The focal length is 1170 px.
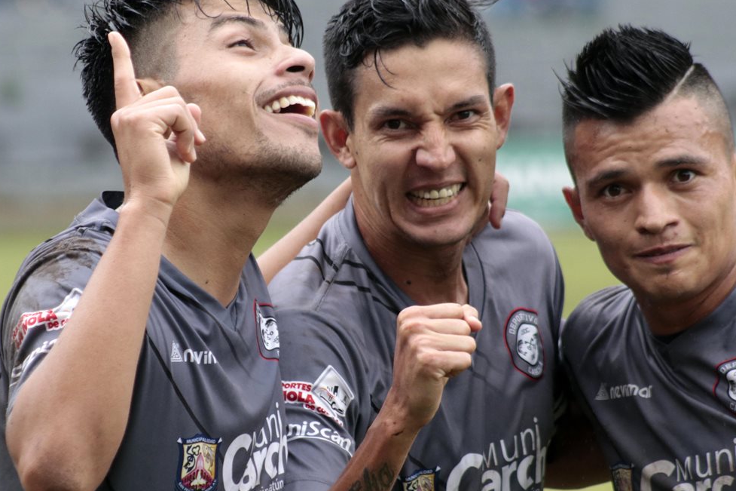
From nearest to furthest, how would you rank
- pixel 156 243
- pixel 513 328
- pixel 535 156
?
pixel 156 243, pixel 513 328, pixel 535 156

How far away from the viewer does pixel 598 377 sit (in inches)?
153

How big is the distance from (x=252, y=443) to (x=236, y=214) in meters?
0.66

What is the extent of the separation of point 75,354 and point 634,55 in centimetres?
210

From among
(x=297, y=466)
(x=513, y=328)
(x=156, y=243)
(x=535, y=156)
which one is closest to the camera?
(x=156, y=243)

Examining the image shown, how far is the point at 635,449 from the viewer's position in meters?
3.71

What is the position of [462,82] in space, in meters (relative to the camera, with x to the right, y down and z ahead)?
(0.30, -0.52, 3.73)

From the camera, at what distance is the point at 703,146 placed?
145 inches

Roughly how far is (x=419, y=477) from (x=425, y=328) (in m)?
0.72

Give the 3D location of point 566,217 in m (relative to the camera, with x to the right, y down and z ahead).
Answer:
(3.54, -0.50, 20.89)

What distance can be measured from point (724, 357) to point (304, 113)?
1489mm

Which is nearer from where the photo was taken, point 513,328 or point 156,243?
point 156,243

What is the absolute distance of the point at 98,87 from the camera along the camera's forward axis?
3.59 m

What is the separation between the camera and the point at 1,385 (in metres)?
2.95

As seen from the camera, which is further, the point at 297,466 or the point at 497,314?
the point at 497,314

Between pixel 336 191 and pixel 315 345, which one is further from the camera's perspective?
pixel 336 191

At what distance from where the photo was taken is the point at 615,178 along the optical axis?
3.70 m

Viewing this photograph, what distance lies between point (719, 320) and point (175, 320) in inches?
67.1

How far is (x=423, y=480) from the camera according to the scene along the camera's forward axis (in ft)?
11.9

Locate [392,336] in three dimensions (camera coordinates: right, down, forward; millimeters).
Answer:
(77, 293, 3766)

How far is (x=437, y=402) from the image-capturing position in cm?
311

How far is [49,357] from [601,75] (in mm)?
2046

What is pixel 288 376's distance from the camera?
350cm
